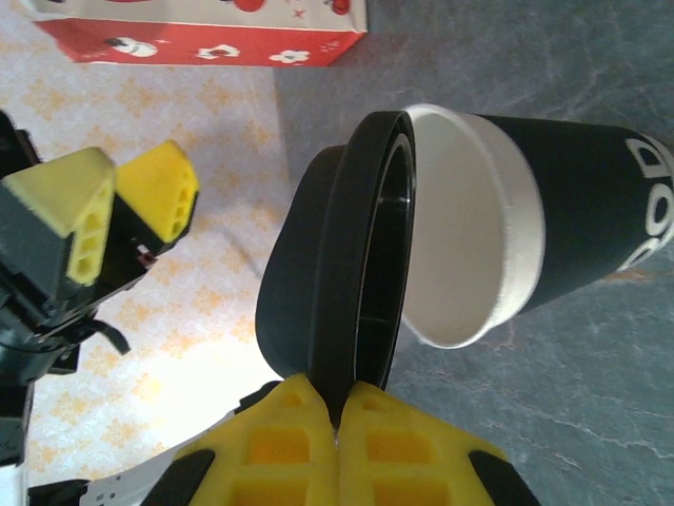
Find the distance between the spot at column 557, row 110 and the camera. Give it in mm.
Approximately 214 mm.
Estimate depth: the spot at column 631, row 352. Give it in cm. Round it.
Approximately 20 cm.
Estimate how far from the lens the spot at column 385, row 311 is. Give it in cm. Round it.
Approximately 17 cm.
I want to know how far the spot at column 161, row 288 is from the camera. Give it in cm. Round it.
Approximately 72 cm.
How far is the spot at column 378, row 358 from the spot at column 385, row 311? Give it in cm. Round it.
Approximately 2 cm.
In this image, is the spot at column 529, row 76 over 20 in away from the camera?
No.
